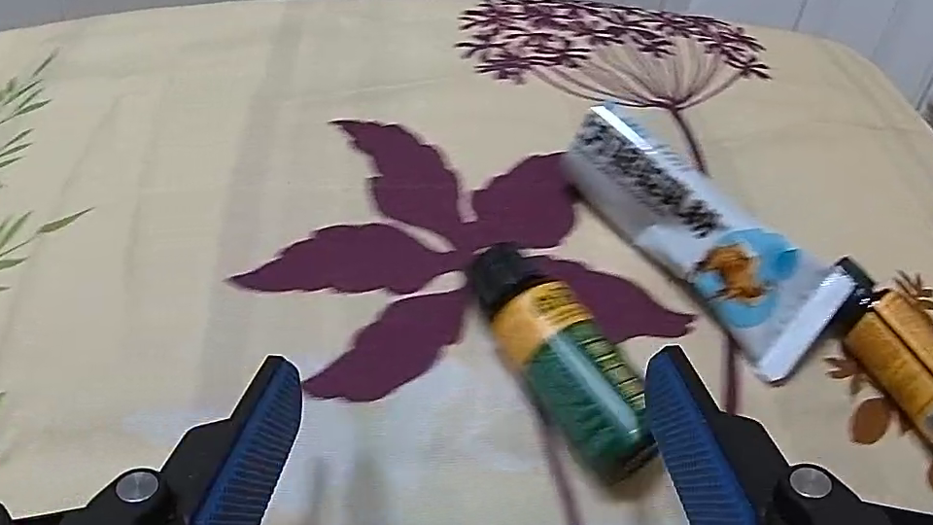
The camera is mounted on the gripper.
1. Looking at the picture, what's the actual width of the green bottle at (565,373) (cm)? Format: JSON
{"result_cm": 2.4}
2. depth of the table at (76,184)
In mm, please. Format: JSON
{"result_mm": 192}
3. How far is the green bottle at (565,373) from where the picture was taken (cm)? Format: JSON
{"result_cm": 13.7}
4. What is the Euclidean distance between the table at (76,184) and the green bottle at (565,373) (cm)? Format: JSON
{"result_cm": 18.9}
